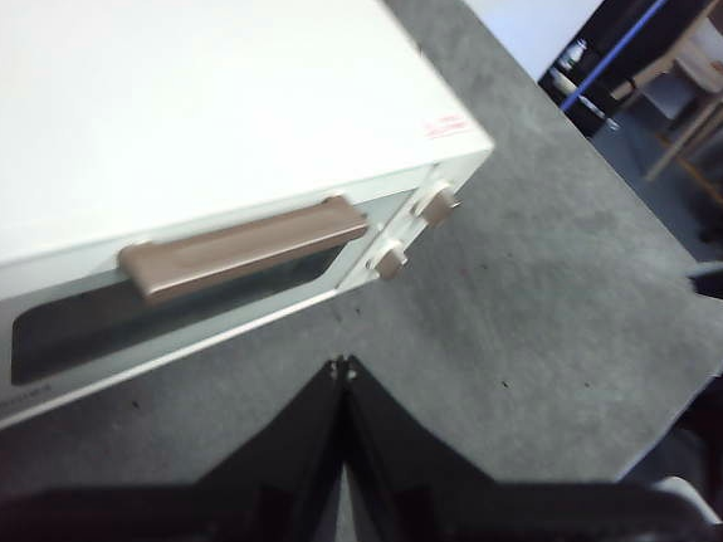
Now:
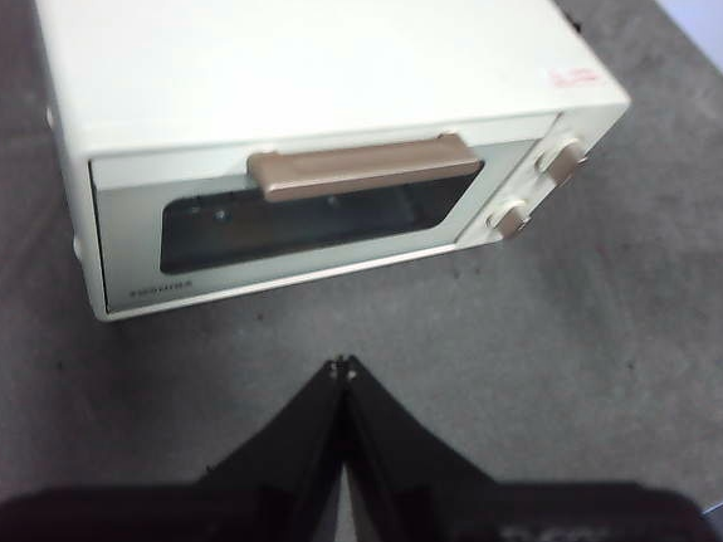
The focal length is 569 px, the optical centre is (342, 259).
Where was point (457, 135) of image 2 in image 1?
[342, 196]
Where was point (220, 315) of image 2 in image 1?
[87, 409]
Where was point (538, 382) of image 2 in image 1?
[430, 417]
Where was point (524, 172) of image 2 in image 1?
[401, 218]
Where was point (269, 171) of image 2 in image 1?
[147, 268]
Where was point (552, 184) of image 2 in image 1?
[424, 223]
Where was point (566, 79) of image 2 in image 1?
[435, 130]
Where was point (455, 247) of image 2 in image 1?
[336, 292]
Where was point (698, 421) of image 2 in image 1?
[567, 426]
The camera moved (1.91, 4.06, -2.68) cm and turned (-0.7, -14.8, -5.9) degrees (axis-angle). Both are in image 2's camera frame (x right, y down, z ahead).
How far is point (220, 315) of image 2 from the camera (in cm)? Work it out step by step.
Match in image 1: (87, 409)
Lens distortion: small
With the camera's turn undone = (87, 409) rotated by (0.7, 14.8, 5.9) degrees = (236, 373)
Shift in y = 373 - 315 = 58 px
Pixels from centre = 373 - 259 = 114 px
Depth = (focal length * move down - pixels from centre * move ahead) / shift = (569 * 4.06 - 114 * (-2.68)) / 58 = (2310.14 - (-305.52)) / 58 = 2615.66 / 58 = 45.1 cm
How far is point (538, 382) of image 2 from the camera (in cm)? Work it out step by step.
Match in image 1: (430, 417)
Lens distortion: small
With the camera's turn undone = (430, 417) rotated by (0.7, 14.8, 5.9) degrees = (571, 438)
Shift in y = 438 - 382 = 56 px
Pixels from centre = 438 - 259 = 179 px
Depth = (focal length * move down - pixels from centre * move ahead) / shift = (569 * 4.06 - 179 * (-2.68)) / 56 = (2310.14 - (-479.72)) / 56 = 2789.86 / 56 = 49.8 cm
